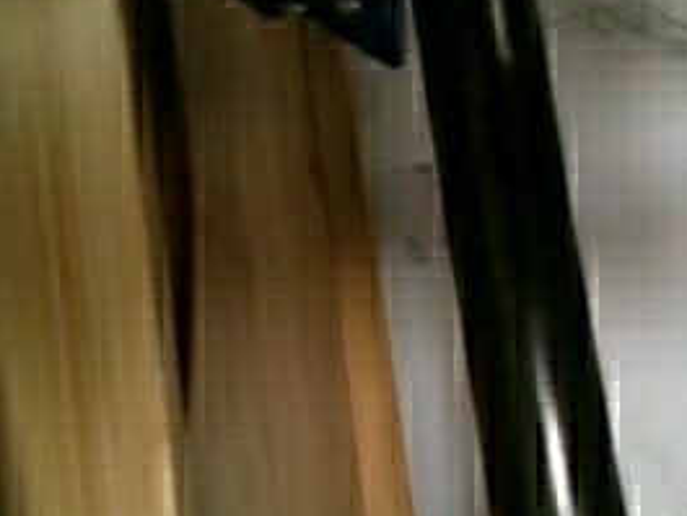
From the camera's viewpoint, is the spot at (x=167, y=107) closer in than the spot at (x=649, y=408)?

yes

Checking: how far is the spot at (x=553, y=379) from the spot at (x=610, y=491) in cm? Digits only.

1.9

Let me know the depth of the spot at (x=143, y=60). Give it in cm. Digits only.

10.6

